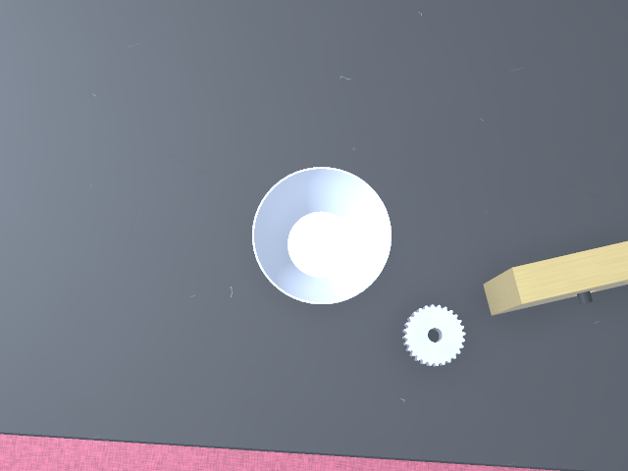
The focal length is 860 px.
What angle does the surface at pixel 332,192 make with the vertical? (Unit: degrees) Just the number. 30
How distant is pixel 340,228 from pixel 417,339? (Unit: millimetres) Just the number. 130
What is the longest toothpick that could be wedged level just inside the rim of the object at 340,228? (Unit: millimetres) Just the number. 123
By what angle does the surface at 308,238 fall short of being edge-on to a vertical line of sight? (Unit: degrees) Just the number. 90
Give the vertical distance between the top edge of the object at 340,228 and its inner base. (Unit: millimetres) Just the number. 54
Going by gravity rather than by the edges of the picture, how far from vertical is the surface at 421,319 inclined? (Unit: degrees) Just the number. 90
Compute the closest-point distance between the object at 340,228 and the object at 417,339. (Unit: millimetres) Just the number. 58
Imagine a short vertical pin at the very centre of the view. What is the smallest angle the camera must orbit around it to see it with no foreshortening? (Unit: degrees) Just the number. 80
